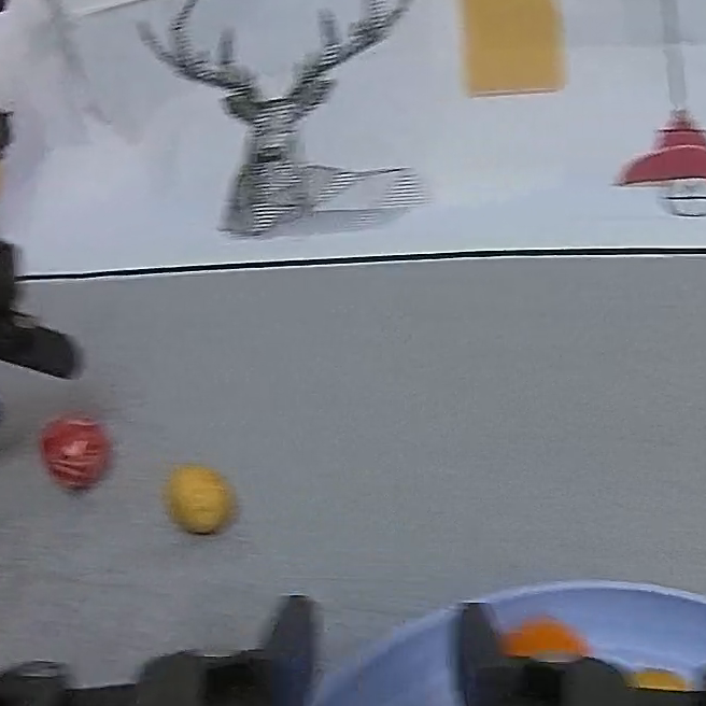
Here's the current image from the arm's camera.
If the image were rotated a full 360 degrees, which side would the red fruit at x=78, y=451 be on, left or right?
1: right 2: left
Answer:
2
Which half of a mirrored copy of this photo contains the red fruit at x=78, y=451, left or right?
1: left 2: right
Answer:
2
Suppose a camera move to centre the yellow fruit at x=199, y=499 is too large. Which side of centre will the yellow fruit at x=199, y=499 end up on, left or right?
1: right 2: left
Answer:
1
